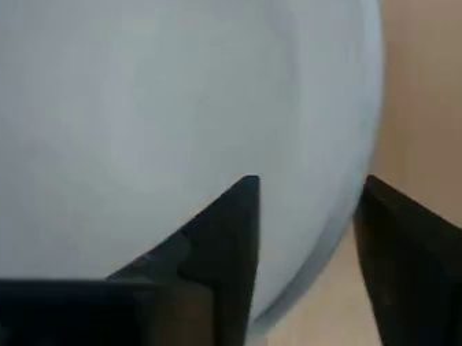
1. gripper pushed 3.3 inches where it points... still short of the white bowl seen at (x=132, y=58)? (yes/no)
no
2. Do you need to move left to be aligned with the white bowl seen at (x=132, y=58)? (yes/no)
yes
